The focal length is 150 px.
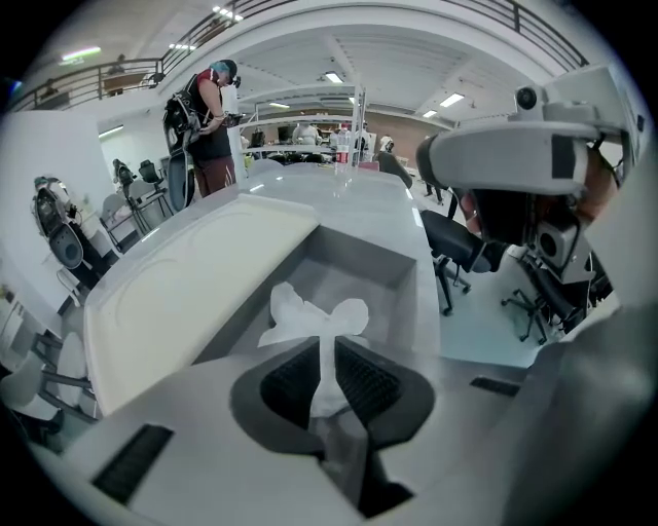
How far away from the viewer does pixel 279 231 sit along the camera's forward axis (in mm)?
159

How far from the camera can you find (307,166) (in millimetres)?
779

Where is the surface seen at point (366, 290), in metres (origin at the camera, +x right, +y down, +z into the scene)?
(0.047, 0.034, 0.189)

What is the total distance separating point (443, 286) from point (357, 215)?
1068 mm

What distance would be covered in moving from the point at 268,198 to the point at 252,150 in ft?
9.06

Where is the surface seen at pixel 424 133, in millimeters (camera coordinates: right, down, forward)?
(2793, -3811, 3319)

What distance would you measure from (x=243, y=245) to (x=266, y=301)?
6.0cm

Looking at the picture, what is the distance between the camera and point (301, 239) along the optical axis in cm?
15.8

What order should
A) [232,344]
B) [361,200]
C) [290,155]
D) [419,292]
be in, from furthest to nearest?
[290,155] > [361,200] > [419,292] > [232,344]

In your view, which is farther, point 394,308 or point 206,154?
point 206,154

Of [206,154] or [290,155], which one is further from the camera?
[290,155]

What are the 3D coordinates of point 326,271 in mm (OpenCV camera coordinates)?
(-3, 12, 213)

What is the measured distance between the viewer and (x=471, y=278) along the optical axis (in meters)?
1.18

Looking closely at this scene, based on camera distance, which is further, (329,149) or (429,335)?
(329,149)

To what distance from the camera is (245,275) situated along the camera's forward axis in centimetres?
11.4

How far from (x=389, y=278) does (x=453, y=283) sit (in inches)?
44.40

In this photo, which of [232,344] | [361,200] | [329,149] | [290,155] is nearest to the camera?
[232,344]

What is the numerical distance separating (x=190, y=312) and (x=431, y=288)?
27.4 cm

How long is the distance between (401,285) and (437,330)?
2.87 inches

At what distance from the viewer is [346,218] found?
0.34m

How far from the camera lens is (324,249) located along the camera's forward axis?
0.676 ft

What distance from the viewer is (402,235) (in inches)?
11.78

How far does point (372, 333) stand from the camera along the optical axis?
149 millimetres
